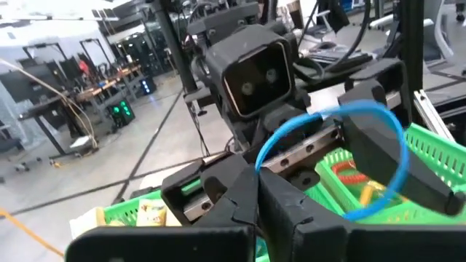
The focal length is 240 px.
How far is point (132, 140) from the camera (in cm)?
367.1
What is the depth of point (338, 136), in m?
0.161
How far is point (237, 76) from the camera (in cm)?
15.2
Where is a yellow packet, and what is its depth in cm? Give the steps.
Pixel: (153, 207)
Endpoints: (137, 212), (166, 212)
Size in the image = 166 - 137 = 29 px
Real size ≈ 3.2 cm
Depth = focal length · real size / size in the image = 240 · 3.2 / 29 = 26.5 cm
